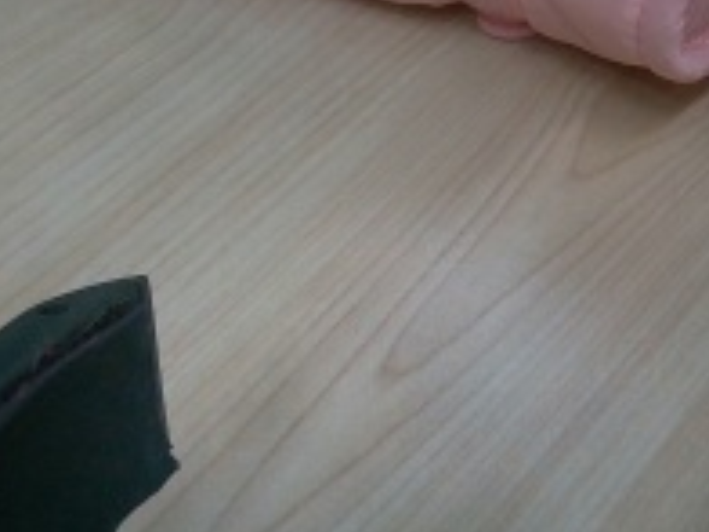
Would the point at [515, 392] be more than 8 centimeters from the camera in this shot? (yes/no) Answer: yes
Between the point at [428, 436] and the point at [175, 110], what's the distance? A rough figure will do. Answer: Straight line: 11 centimeters.
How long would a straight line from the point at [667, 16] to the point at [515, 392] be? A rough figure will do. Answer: 8 centimeters or so.
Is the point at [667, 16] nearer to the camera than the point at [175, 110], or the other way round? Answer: That's the point at [667, 16].
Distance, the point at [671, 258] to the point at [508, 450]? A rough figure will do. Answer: It comes to 5 centimeters.
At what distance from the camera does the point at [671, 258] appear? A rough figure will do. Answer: Looks like 15 centimeters.
